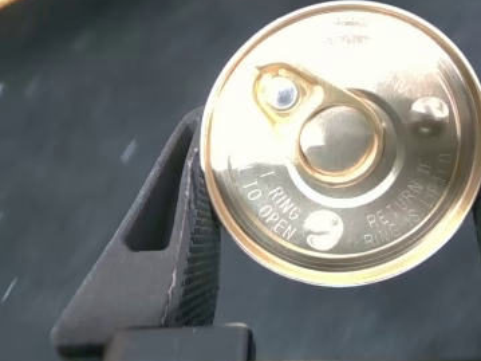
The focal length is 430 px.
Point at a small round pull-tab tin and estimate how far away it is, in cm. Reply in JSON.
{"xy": [345, 128], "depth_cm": 9.9}
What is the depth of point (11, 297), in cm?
17.6
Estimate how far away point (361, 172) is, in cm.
9.9
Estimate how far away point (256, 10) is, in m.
0.189
